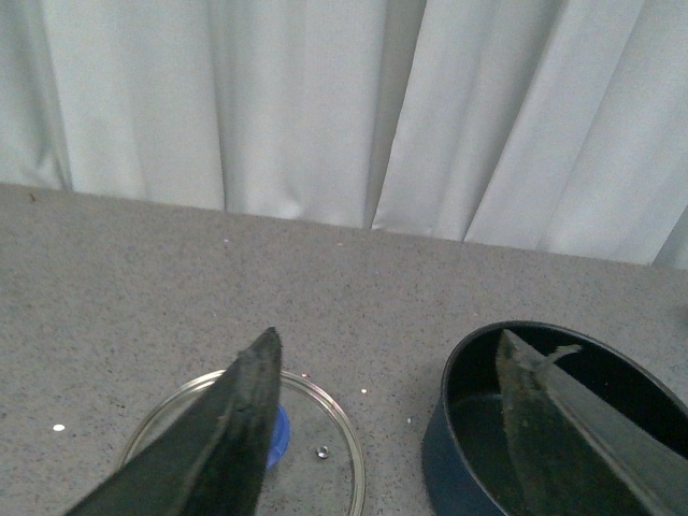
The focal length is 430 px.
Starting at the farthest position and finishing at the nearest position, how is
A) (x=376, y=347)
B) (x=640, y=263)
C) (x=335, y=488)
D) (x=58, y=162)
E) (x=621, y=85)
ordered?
1. (x=640, y=263)
2. (x=58, y=162)
3. (x=621, y=85)
4. (x=376, y=347)
5. (x=335, y=488)

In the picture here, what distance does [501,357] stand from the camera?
3.79 inches

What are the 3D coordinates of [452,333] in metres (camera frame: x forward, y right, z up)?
(0.439, 0.111, -0.070)

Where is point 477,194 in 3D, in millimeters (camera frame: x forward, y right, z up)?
(543, 170, 90)

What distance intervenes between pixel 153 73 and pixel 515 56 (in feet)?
1.278

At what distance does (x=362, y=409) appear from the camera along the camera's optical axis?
354mm

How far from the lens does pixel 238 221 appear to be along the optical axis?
0.554 metres

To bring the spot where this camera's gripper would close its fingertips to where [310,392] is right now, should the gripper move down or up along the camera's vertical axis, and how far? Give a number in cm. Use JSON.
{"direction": "down", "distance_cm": 8.7}

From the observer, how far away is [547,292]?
0.514 metres

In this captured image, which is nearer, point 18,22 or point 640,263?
point 18,22

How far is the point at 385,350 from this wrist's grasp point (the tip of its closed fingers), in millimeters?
315

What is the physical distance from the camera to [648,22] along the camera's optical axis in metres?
0.419

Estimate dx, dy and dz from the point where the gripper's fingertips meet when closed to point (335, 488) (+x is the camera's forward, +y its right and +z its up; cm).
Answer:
(19.6, -1.6, -13.8)

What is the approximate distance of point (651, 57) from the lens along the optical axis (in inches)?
17.12

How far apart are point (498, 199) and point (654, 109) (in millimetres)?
184

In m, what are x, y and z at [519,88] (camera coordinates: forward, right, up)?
(0.461, 0.191, 0.191)

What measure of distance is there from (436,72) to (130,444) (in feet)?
1.401

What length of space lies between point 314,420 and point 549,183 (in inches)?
15.38

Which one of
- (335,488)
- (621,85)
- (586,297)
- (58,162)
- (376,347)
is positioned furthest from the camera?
(58,162)

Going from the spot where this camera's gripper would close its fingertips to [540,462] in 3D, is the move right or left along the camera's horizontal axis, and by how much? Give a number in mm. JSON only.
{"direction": "right", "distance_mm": 26}

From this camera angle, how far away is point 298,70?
45.8 centimetres

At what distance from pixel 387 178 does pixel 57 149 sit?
0.424 meters

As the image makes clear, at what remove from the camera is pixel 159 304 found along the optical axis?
42.4cm

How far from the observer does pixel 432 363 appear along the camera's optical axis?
15.87 inches

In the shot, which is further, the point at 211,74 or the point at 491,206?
the point at 491,206

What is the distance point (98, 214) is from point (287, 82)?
0.947ft
